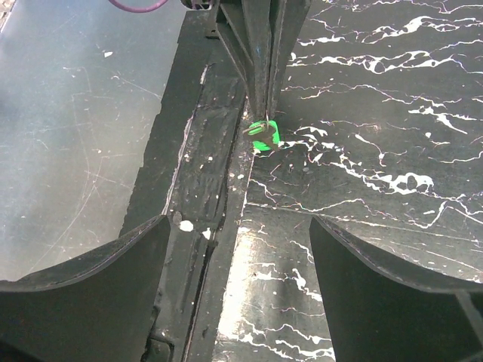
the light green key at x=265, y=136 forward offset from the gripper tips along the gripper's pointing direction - 9.3 centimetres.
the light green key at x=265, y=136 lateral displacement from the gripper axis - Right: 1.9 centimetres.
